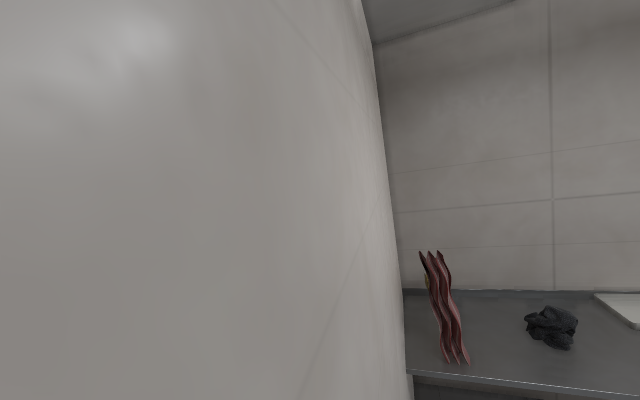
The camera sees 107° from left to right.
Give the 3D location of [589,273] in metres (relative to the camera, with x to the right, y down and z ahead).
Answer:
(1.722, 0.470, 1.518)

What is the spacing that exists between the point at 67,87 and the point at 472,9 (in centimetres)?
197.4

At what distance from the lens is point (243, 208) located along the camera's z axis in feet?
0.44

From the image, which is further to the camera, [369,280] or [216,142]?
[369,280]

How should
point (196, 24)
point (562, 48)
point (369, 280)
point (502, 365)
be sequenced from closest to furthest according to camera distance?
point (196, 24) → point (369, 280) → point (502, 365) → point (562, 48)

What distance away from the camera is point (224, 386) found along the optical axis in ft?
0.36

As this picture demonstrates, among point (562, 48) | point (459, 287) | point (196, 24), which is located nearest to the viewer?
point (196, 24)

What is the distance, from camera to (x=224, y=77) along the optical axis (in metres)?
0.13

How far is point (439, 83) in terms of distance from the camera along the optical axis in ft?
5.14

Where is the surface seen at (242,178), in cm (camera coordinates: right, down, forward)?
(-4.5, -1.2, 13.7)

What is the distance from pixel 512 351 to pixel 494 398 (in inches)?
37.17

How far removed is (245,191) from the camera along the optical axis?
13.9 cm

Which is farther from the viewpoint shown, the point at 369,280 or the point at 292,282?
the point at 369,280

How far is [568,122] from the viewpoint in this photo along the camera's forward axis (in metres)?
1.41

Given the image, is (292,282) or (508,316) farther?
(508,316)

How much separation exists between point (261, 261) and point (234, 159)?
0.207 ft

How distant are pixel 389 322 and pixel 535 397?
1.98 metres

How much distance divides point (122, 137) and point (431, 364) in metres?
1.63

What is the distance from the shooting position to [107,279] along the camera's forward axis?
71 millimetres

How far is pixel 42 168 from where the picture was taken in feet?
0.20

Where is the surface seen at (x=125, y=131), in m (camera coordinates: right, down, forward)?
(-0.066, -0.023, 0.081)

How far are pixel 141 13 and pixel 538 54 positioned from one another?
2027 mm

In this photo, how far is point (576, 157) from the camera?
142.8 cm
